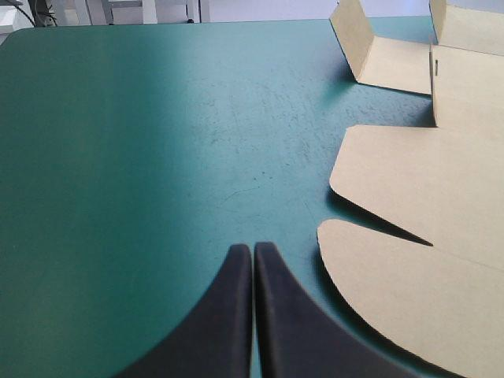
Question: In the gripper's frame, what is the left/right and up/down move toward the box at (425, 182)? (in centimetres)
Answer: right by 18.3cm, down by 8.3cm

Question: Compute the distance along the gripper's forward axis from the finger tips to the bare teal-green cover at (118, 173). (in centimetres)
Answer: approximately 28.1cm

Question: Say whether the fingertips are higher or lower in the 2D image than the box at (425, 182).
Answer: lower

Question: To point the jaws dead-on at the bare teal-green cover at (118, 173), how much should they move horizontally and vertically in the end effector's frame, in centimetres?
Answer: left by 13.6cm, down by 7.7cm

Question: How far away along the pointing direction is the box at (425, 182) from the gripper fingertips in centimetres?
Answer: approximately 27.1cm

